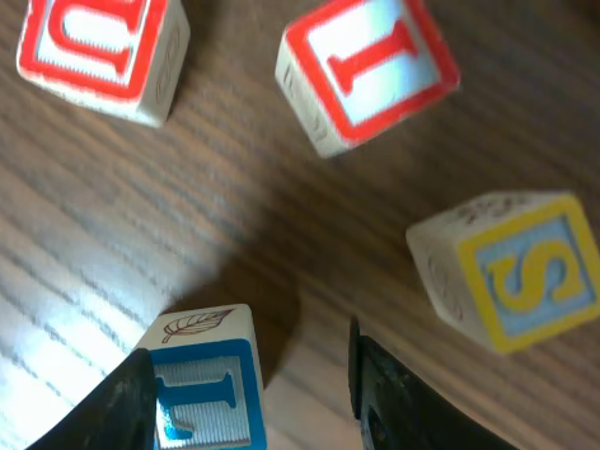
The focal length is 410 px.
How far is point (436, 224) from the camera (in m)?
0.114
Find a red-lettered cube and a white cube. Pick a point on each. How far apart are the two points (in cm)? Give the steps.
Red-lettered cube: at (366, 69), depth ≈ 9.1 cm
White cube: at (200, 341), depth ≈ 9.8 cm
Difference across the image ≈ 7.2 cm
Depth difference = 9.8 - 9.1 = 0.7 cm
Distance = sqrt(difference across the image^2 + depth difference^2) = sqrt(7.2^2 + 0.7^2) = 7.2 cm
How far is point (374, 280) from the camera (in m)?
0.125
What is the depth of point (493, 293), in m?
0.094
